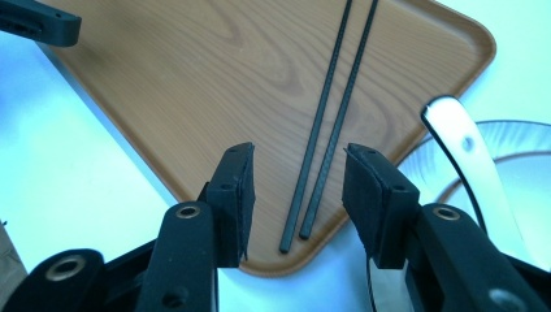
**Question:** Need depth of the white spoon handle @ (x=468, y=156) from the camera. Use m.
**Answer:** 0.104 m

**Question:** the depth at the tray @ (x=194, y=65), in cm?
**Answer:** 23.8 cm

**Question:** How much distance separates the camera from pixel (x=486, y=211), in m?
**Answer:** 0.106 m

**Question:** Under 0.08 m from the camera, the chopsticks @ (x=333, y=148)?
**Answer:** nope

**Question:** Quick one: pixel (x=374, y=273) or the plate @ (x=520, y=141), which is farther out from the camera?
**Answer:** the plate @ (x=520, y=141)

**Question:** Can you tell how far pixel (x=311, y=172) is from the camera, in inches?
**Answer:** 7.5 in

